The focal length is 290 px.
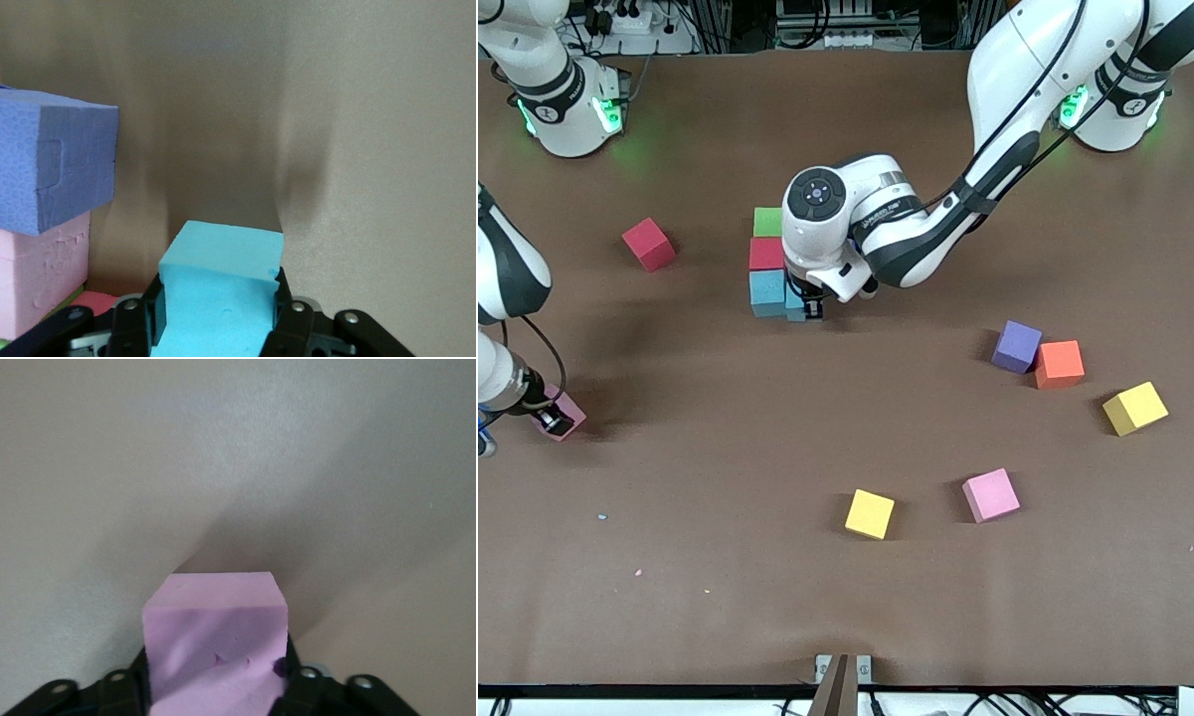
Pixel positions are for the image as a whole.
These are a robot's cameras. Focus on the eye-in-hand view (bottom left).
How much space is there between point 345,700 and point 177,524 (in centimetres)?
12.0

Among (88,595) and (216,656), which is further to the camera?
(88,595)

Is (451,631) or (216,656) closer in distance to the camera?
(216,656)

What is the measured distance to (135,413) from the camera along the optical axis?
0.523ft

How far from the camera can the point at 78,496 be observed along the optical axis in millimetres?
165

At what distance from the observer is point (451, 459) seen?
16.7 cm

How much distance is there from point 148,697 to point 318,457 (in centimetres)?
15.0

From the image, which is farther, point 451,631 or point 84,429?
point 451,631

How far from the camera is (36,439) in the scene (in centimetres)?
16.0

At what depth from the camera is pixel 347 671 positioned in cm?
18.5

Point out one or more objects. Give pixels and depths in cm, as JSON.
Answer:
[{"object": "pink block", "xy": [215, 638], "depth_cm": 12.2}]

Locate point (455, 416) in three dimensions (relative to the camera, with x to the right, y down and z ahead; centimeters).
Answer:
(12.4, -7.1, 16.4)

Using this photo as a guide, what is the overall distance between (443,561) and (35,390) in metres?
0.257

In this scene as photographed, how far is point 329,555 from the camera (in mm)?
174

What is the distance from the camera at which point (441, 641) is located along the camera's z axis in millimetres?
184

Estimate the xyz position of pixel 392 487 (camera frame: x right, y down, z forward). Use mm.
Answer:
(90, -30, 169)

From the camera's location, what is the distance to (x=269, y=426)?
6.39 inches

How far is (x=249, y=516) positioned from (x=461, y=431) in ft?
0.434
